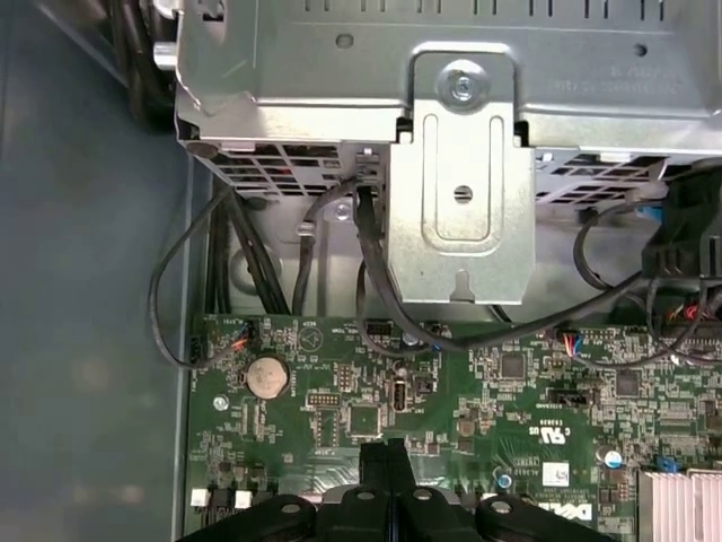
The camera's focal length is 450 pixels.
how much deeper in the frame is the coin battery at 267,376 than the silver drive cage at 457,192
I need it in inches. Return JSON.
Answer:
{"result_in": 2.8}
Pick the farther one: the surface at 498,115 or the surface at 371,429. Return JSON.
Answer:
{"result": "surface at 371,429"}
Estimate, in the real 3D scene, the distance from the coin battery at 267,376 to the surface at 70,89. I need it in inches. Return JSON.
Answer:
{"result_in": 5.6}
Let me know the depth of the surface at 597,468. I need it in inches. Return JSON.
Answer:
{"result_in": 8.7}
What's the camera's distance to the surface at 70,89? I need it in inches. Return JSON.
Answer:
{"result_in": 5.1}
